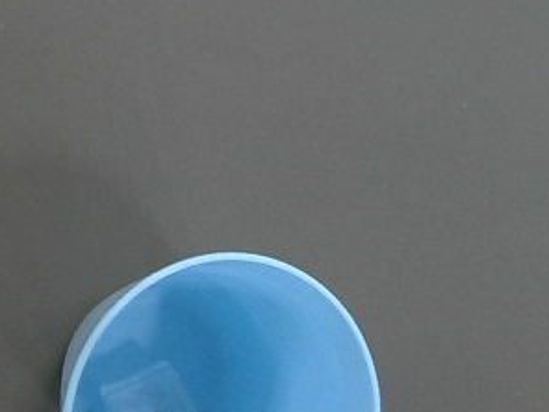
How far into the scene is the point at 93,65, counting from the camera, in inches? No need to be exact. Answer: 11 in
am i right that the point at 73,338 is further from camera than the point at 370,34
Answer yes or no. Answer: No
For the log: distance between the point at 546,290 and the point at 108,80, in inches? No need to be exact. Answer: 7 in
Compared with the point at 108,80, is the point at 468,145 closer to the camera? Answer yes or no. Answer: No
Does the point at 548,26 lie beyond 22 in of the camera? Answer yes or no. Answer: No
